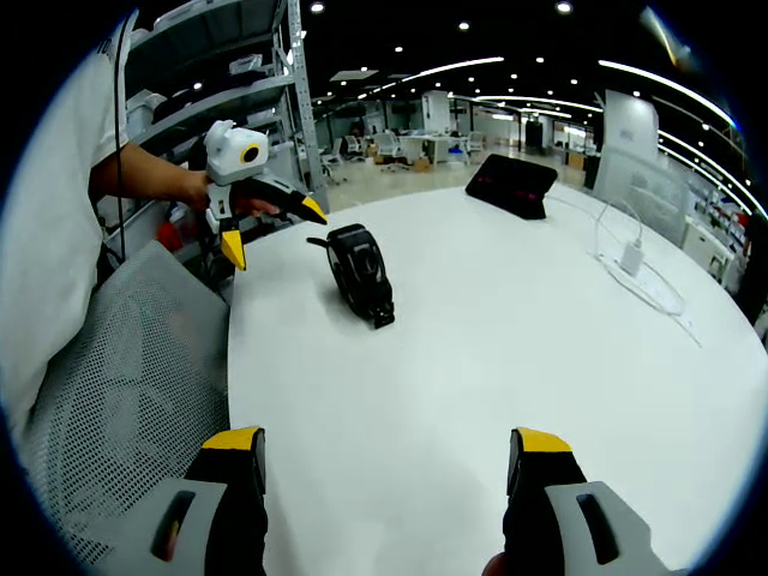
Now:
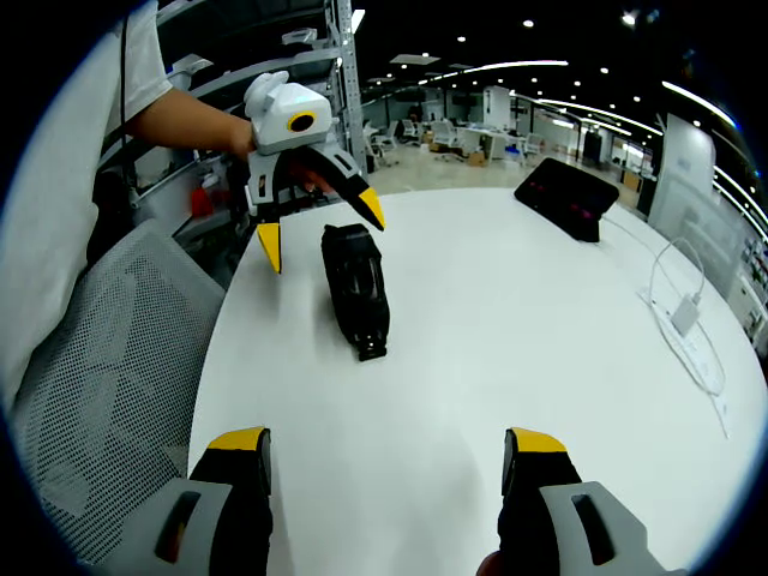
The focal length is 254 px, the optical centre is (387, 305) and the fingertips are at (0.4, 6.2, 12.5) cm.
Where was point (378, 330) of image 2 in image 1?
[385, 303]
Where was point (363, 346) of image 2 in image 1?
[375, 317]
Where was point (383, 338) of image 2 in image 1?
[390, 308]
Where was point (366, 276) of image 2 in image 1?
[373, 258]
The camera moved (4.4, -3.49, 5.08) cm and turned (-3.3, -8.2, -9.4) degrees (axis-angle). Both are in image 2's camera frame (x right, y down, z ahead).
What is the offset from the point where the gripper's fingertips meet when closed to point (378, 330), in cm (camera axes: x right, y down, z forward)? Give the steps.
Same point in image 1: (385, 303)
Lens distortion: small
Without the rotation = (385, 303) rotated by (3.3, 8.2, 9.4) degrees = (423, 291)
Shift in x = 423 − 378 = 45 px
Pixels from centre = 423 − 387 = 36 px
Depth = (focal length × move right − pixels from centre × move ahead) / shift = (254 × 4.4 − 36 × 5.08) / 45 = (1117.6 − 182.88) / 45 = 934.72 / 45 = 20.8 cm
Right of the camera = (x − centre x) × depth / focal length = (378 − 387) × 20.8 / 254 = -0.7 cm
Down from the camera = (y − centre y) × depth / focal length = (330 − 305) × 20.8 / 254 = 2.0 cm
From the fingertips = (right, down, depth) − fingertips = (-0.7, 2.0, 20.8) − (0.4, 6.2, 12.5) = (-1.1, -4.2, 8.3) cm
Between the fingers? no
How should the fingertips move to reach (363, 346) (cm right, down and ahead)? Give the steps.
Same point in image 1: (375, 317)
Lens distortion: small
Without the rotation = (375, 317) rotated by (3.3, 8.2, 9.4) degrees = (411, 303)
Shift in x = 411 − 363 = 48 px
Pixels from centre = 411 − 387 = 24 px
Depth = (focal length × move right − pixels from centre × move ahead) / shift = (254 × 4.4 − 24 × 5.08) / 48 = (1117.6 − 121.92) / 48 = 995.68 / 48 = 20.7 cm
Right of the camera = (x − centre x) × depth / focal length = (363 − 387) × 20.7 / 254 = -2.0 cm
Down from the camera = (y − centre y) × depth / focal length = (346 − 305) × 20.7 / 254 = 3.3 cm
From the fingertips = (right, down, depth) − fingertips = (-2.0, 3.3, 20.7) − (0.4, 6.2, 12.5) = (-2.4, -2.9, 8.2) cm
Between the fingers? no
